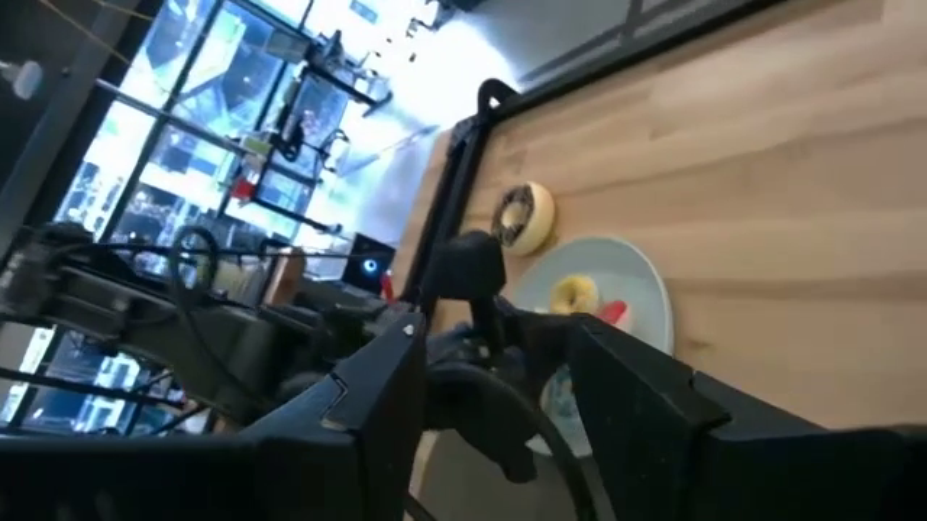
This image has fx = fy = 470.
Q1. How far ahead of your fingertips is the small donut @ (574, 294), counting only the way the gripper faces?
A1. 27.4 centimeters

Q2. Left or right of the claw is the small donut @ (574, 294)?
A2. Right

